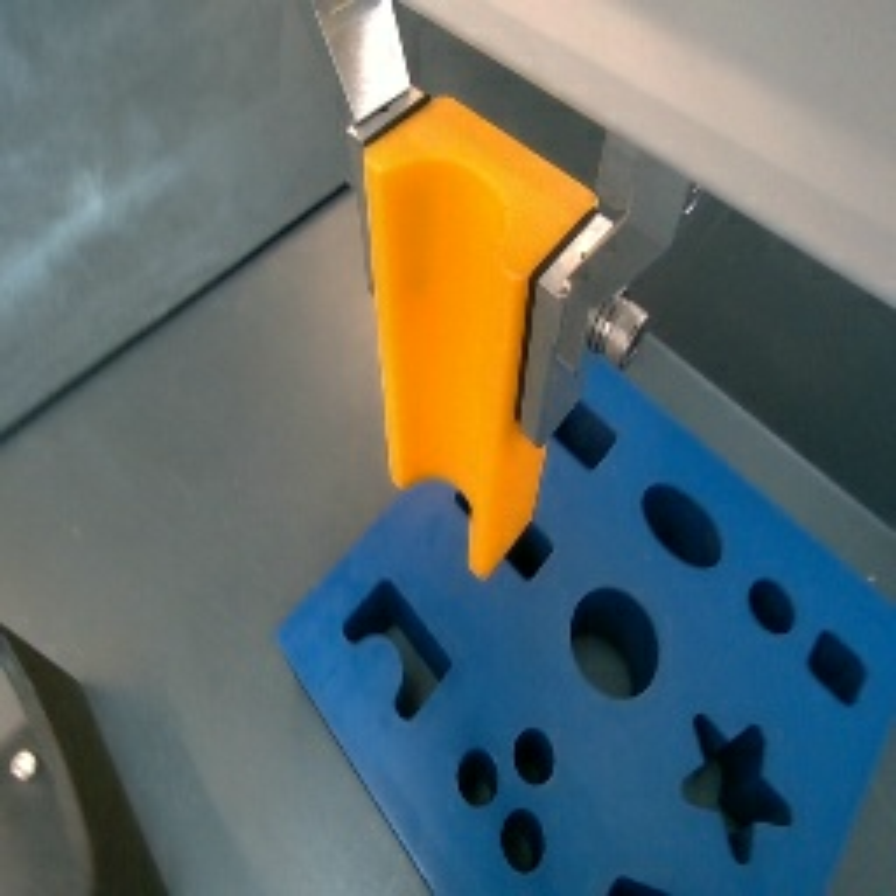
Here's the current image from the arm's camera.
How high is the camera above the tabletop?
12.2in
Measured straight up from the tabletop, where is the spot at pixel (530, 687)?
1.9in
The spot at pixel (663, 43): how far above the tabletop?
10.8in
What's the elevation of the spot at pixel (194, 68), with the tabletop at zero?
3.3in
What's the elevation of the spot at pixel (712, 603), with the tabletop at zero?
1.9in
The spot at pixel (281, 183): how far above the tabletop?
0.8in
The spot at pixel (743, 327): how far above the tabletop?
1.7in
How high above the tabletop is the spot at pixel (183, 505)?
0.0in
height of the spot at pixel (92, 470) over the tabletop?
0.0in
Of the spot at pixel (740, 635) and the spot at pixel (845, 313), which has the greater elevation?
the spot at pixel (845, 313)
